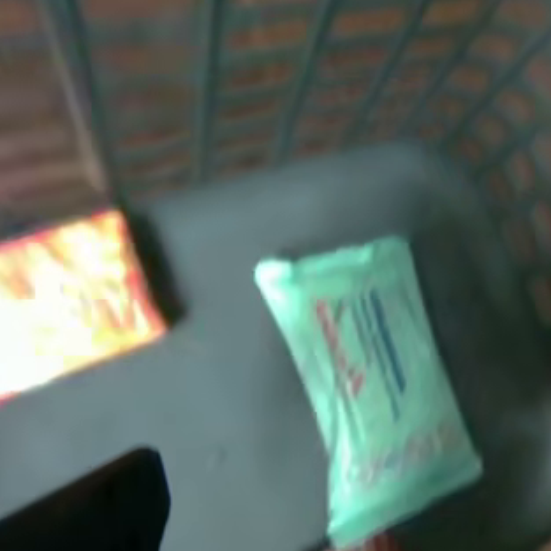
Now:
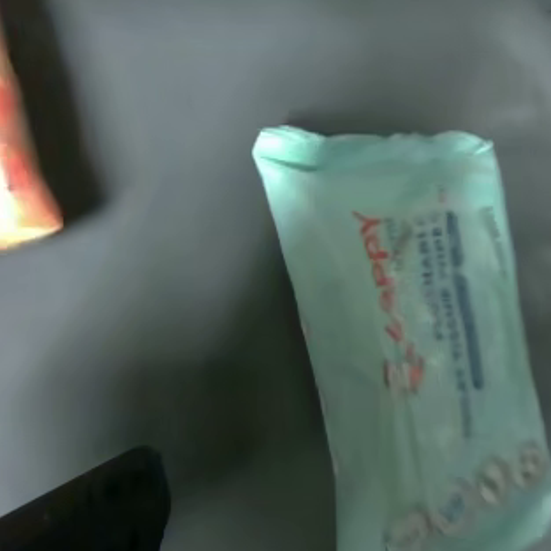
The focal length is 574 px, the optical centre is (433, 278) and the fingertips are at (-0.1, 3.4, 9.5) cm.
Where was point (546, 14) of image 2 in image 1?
[436, 154]
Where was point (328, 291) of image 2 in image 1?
[302, 344]
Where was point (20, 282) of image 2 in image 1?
[152, 358]
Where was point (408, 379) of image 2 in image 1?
[350, 389]
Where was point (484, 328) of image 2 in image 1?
[402, 354]
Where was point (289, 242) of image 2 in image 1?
[280, 320]
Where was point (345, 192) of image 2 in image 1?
[306, 289]
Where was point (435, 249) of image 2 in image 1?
[363, 311]
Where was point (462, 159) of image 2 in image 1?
[382, 254]
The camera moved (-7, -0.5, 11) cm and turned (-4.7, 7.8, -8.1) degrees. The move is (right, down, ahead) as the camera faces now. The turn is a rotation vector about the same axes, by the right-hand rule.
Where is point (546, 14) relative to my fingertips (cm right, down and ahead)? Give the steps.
Same point in image 1: (436, 154)
Lens distortion: small
Without the rotation = (436, 154) rotated by (4.7, -7.8, 8.1) degrees = (378, 99)
Shift in x = 378 - 546 = -168 px
Pixels from centre = 378 - 433 = -55 px
Depth = (focal length * move right - pixels from centre * move ahead) / shift = (574 * (-7) - (-55) * 11) / (-168) = (-4018 - (-605)) / (-168) = -3413 / (-168) = 20.3 cm
Right of the camera = (x - centre x) * depth / focal length = (546 - 433) * 20.3 / 574 = 4.0 cm
Down from the camera = (y - centre y) * depth / focal length = (14 - 278) * 20.3 / 574 = -9.3 cm
From the fingertips = (right, down, depth) - fingertips = (4.0, -9.3, 20.3) - (-0.1, 3.4, 9.5) = (4.1, -12.7, 10.8) cm
Between the fingers? no
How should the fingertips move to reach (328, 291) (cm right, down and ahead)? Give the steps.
Same point in image 1: (302, 344)
Lens distortion: small
Without the rotation = (302, 344) rotated by (4.7, -7.8, 8.1) degrees = (213, 273)
Shift in x = 213 - 328 = -115 px
Pixels from centre = 213 - 433 = -220 px
Depth = (focal length * move right - pixels from centre * move ahead) / shift = (574 * (-7) - (-220) * 11) / (-115) = (-4018 - (-2420)) / (-115) = -1598 / (-115) = 13.9 cm
Right of the camera = (x - centre x) * depth / focal length = (328 - 433) * 13.9 / 574 = -2.5 cm
Down from the camera = (y - centre y) * depth / focal length = (291 - 278) * 13.9 / 574 = 0.3 cm
From the fingertips = (right, down, depth) - fingertips = (-2.5, 0.3, 13.9) - (-0.1, 3.4, 9.5) = (-2.4, -3.1, 4.4) cm
Between the fingers? no
